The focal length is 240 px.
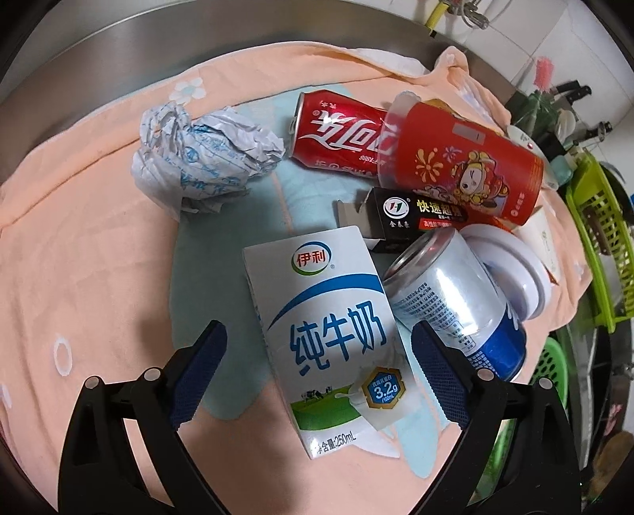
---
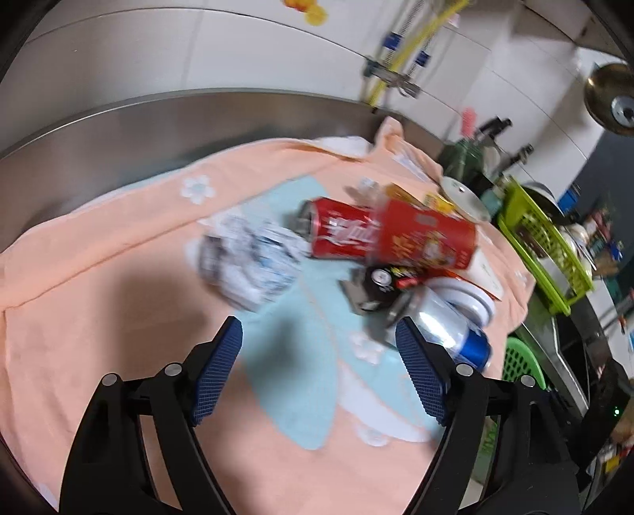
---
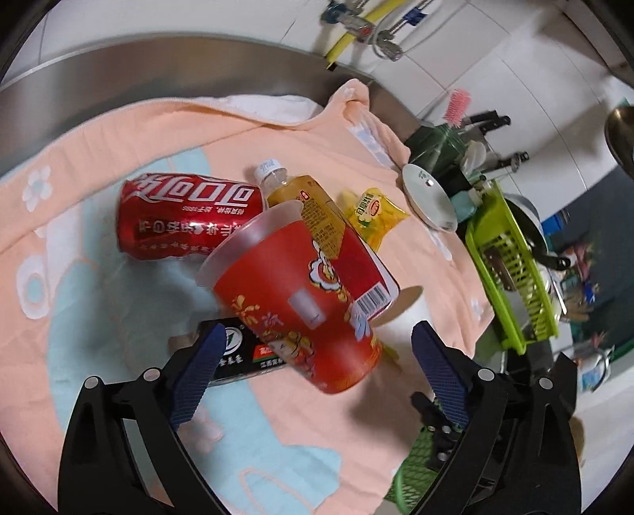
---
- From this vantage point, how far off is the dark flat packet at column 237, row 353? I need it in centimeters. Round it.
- The camera's distance to the dark flat packet at column 237, row 353 comes out to 16cm.
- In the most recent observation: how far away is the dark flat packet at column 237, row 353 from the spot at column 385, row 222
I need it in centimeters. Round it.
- The distance from the spot at column 385, row 222 to the dark flat packet at column 237, row 353 is 22cm.
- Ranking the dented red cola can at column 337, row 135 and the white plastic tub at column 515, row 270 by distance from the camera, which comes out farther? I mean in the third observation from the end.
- Measured from the camera, the farther of the dented red cola can at column 337, row 135 and the white plastic tub at column 515, row 270 is the dented red cola can.
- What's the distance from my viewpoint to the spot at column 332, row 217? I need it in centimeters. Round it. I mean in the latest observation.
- The image puts the spot at column 332, row 217 at a depth of 20cm.
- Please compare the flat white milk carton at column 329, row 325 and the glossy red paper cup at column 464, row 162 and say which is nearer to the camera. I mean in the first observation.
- In the comparison between the flat white milk carton at column 329, row 325 and the glossy red paper cup at column 464, row 162, the closer to the camera is the flat white milk carton.
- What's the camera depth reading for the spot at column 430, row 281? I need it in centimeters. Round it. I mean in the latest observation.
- The spot at column 430, row 281 lies at roughly 37cm from the camera.
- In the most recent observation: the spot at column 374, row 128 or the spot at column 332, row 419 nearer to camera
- Of the spot at column 374, row 128 and the spot at column 332, row 419, the one in front from the camera's view is the spot at column 332, row 419.
